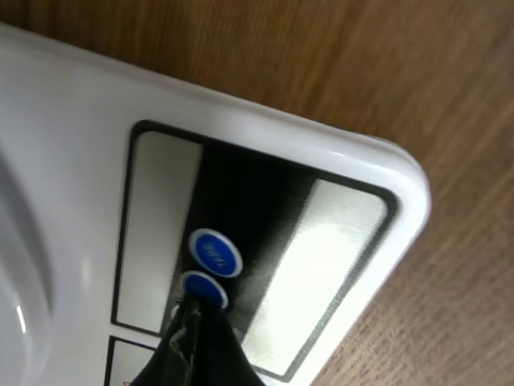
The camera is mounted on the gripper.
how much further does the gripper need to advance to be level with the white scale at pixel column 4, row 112 around 0.008 metres
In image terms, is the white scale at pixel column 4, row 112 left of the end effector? yes
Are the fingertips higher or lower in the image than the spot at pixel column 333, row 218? lower
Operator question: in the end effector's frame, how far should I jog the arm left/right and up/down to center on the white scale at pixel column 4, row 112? 0.045 metres left, 0.054 metres up
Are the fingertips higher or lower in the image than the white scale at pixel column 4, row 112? lower
